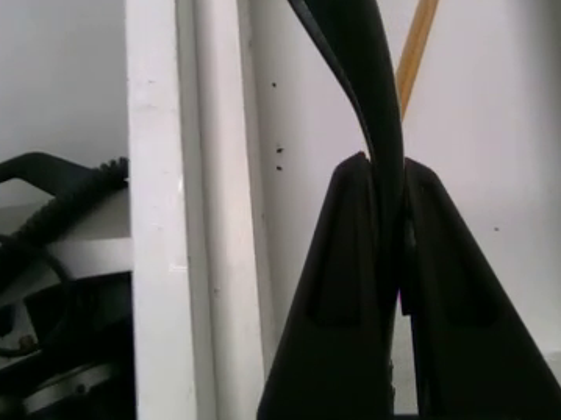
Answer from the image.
How far into the scene is pixel (91, 281), counting from the camera? 48.6 cm
Is it the case that pixel (199, 106) is closer to the camera than pixel (466, 189)? yes
What's the as-the-crow-flies distance from pixel (466, 189) to pixel (449, 108)? 5.9 cm
Give the 3D distance separating pixel (133, 27) and pixel (91, 281). 35.4 cm
